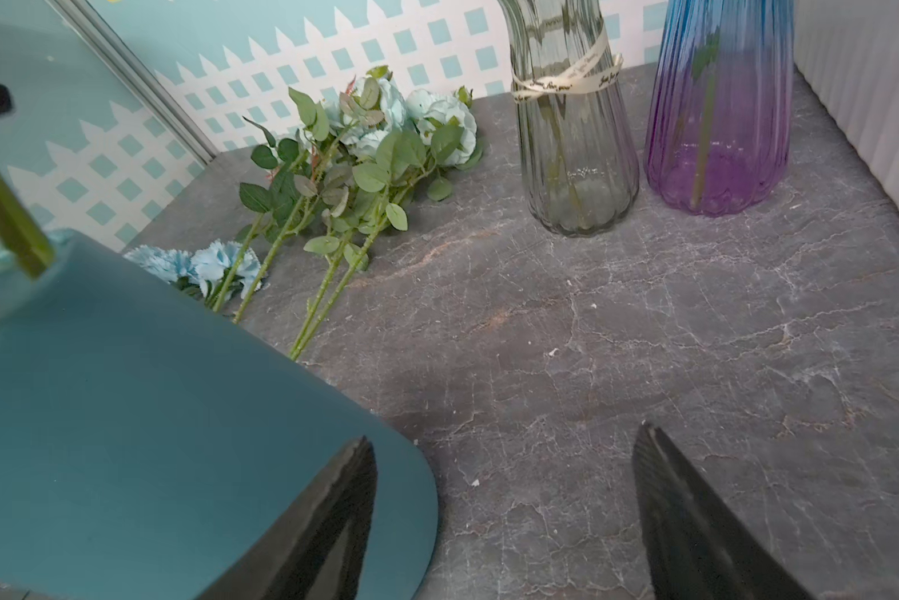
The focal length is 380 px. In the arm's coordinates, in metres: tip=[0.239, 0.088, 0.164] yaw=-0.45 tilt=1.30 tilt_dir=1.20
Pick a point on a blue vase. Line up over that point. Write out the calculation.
Blue vase: pixel (721, 103)
Going straight down, the gripper lands at: (588, 584)
Gap right in the picture ≈ 0.145 m
Gap up in the picture ≈ 0.226 m
Picture right, in the arm's axes = (cos(yaw), sin(yaw)) = (cos(-0.45), sin(-0.45)) = (0.900, -0.435)
Picture up, in the arm's axes = (-sin(yaw), cos(yaw)) = (0.435, 0.900)
Move = gap right · picture right + gap up · picture up = 0.145 · (0.900, -0.435) + 0.226 · (0.435, 0.900) = (0.229, 0.140) m
Target = tip + move = (0.239, 0.088) + (0.229, 0.140) = (0.468, 0.228) m
Distance to move = √(0.229² + 0.140²) = 0.268 m
Lined up before moving (within 0.02 m)? 0.268 ≥ 0.02, so no
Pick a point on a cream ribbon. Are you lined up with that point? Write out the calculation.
Cream ribbon: pixel (572, 82)
Going straight down, the gripper lands at: (588, 584)
Gap right in the picture ≈ 0.048 m (as if seen from straight overhead; perspective puts the point's pixel left of the landing spot)
Gap up in the picture ≈ 0.227 m
Picture right, in the arm's axes = (cos(yaw), sin(yaw)) = (cos(-0.45), sin(-0.45)) = (0.900, -0.435)
Picture up, in the arm's axes = (-sin(yaw), cos(yaw)) = (0.435, 0.900)
Move = gap right · picture right + gap up · picture up = 0.048 · (0.900, -0.435) + 0.227 · (0.435, 0.900) = (0.142, 0.183) m
Target = tip + move = (0.239, 0.088) + (0.142, 0.183) = (0.381, 0.271) m
Distance to move = √(0.142² + 0.183²) = 0.232 m
Lined up (within 0.02 m)? 0.232 ≥ 0.02, so no
